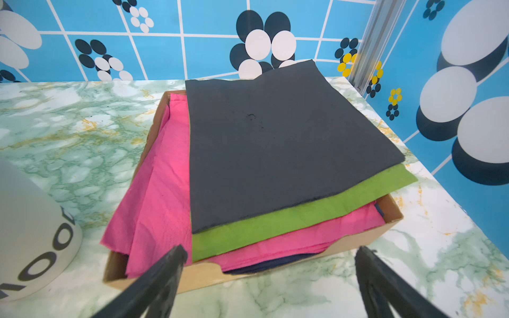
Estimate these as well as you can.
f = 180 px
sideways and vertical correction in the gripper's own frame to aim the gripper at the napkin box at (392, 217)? Right: 4.1 inches / down: 0.9 inches.
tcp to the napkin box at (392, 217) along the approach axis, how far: 1.8 inches.
